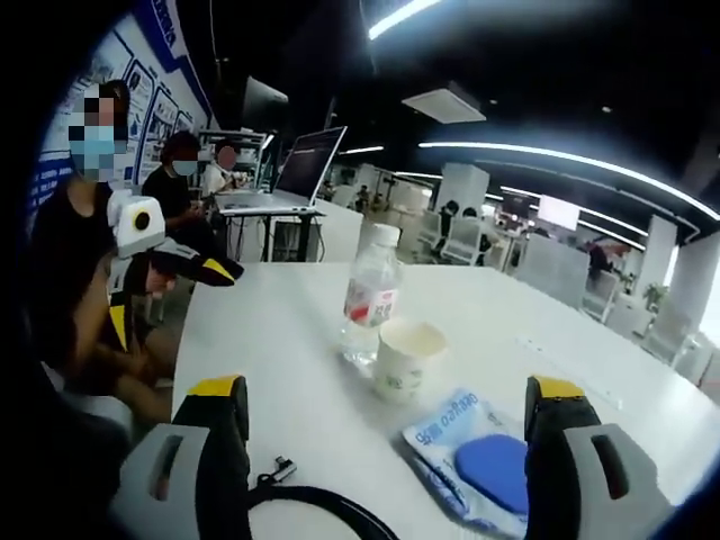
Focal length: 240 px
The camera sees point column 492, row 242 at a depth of 2.8 metres.
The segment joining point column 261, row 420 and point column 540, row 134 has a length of 4.3 metres.
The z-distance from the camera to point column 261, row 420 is 0.2 metres.
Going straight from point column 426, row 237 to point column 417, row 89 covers 2.3 metres.
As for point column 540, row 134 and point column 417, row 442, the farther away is point column 540, row 134.
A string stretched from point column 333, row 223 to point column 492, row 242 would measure 2.0 metres.
